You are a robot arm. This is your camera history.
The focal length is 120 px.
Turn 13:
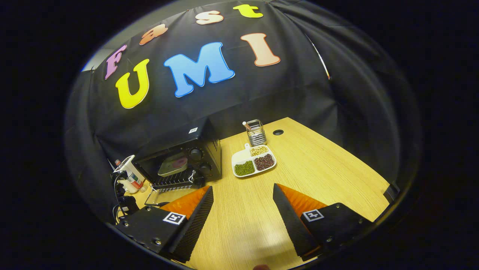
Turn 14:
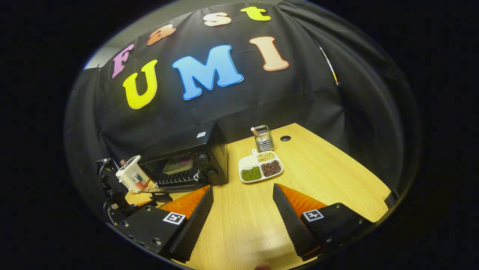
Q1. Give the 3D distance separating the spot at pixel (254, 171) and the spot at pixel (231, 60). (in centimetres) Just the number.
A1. 64.4

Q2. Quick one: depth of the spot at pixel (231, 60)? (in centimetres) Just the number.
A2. 53.6

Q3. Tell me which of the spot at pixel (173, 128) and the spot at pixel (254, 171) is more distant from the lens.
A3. spot at pixel (173, 128)

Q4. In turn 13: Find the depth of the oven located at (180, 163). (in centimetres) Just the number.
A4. 42.5

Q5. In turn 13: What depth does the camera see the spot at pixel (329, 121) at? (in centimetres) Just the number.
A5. 69.2

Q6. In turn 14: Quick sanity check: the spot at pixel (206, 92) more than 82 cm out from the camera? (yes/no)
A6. no

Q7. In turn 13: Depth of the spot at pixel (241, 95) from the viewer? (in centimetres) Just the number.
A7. 63.6

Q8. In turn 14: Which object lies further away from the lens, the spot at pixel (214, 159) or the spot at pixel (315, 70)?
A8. spot at pixel (315, 70)

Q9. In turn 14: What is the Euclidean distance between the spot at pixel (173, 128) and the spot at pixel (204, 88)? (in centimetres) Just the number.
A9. 33.8

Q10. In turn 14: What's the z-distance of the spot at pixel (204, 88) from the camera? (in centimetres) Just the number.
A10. 59.3

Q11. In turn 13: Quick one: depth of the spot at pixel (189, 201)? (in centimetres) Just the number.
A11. 10.0

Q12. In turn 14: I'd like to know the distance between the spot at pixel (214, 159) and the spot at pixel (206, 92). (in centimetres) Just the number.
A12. 44.8

